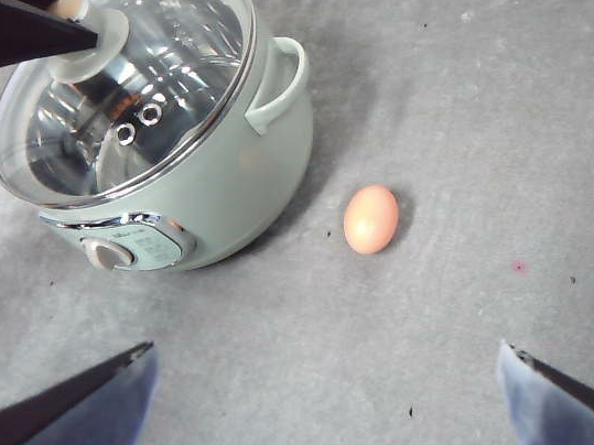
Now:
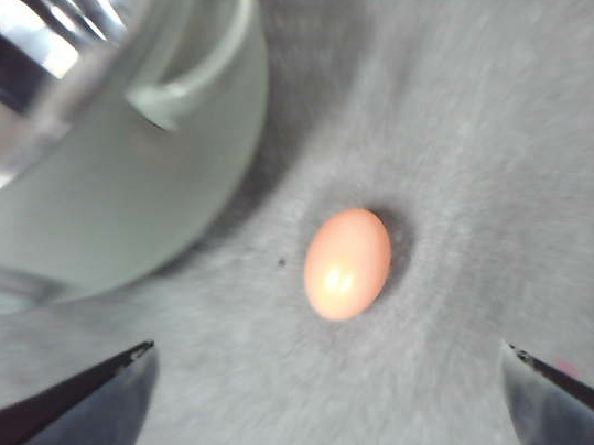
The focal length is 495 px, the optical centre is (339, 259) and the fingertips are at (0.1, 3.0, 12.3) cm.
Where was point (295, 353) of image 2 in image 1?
[343, 285]
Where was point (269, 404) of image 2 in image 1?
[329, 318]
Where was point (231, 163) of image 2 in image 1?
[296, 165]
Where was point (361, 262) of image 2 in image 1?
[379, 214]
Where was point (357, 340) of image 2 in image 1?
[383, 271]
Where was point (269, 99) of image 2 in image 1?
[313, 134]
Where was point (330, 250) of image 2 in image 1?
[358, 209]
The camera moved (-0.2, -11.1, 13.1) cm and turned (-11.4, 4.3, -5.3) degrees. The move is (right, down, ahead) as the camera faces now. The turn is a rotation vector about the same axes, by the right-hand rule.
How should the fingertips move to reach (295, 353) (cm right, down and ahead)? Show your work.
Same point in image 1: (343, 285)
Lens distortion: small
Corrected for the turn = (343, 285) rotated by (11.4, -4.3, 5.3) degrees = (308, 185)
Shift in y = 185 - 353 = -168 px
Pixels from centre = 185 - 259 = -74 px
Depth = (focal length × move down - pixels from centre × move ahead) / shift = (495 × (-11.1) - (-74) × 13.1) / (-168) = (-5494.5 - (-969.4)) / (-168) = -4525.1 / (-168) = 26.9 cm
Right of the camera = (x - centre x) × depth / focal length = (295 - 339) × 26.9 / 495 = -2.4 cm
Down from the camera = (y - centre y) × depth / focal length = (353 - 259) × 26.9 / 495 = 5.1 cm
From the fingertips = (right, down, depth) - fingertips = (-2.4, 5.1, 26.9) - (0.1, 3.0, 12.3) = (-2.5, 2.1, 14.6) cm
Between the fingers? no
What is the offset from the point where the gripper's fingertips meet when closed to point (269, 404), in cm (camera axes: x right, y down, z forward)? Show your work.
Same point in image 1: (329, 318)
Lens distortion: small
Corrected for the turn = (329, 318) rotated by (11.4, -4.3, 5.3) degrees = (291, 216)
Shift in y = 216 - 404 = -188 px
Pixels from centre = 216 - 259 = -43 px
Depth = (focal length × move down - pixels from centre × move ahead) / shift = (495 × (-11.1) - (-43) × 13.1) / (-188) = (-5494.5 - (-563.3)) / (-188) = -4931.2 / (-188) = 26.2 cm
Right of the camera = (x - centre x) × depth / focal length = (269 - 339) × 26.2 / 495 = -3.7 cm
Down from the camera = (y - centre y) × depth / focal length = (404 - 259) × 26.2 / 495 = 7.7 cm
From the fingertips = (right, down, depth) - fingertips = (-3.7, 7.7, 26.2) - (0.1, 3.0, 12.3) = (-3.8, 4.7, 13.9) cm
Between the fingers? no
